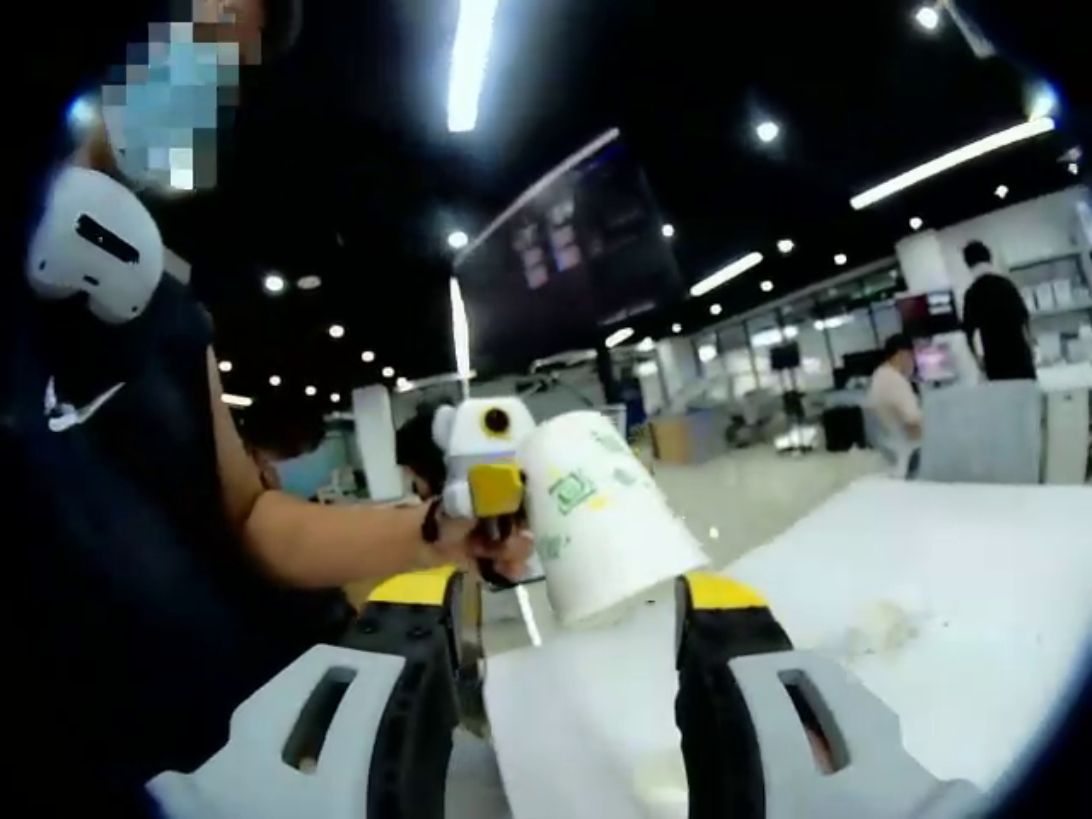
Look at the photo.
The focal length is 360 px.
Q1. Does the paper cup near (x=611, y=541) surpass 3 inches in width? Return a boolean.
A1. false

